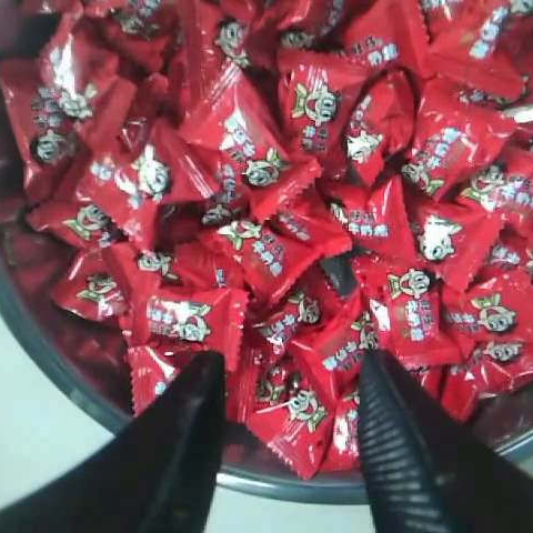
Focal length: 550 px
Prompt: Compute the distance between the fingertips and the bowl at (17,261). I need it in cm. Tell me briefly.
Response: That's about 12.3 centimeters.

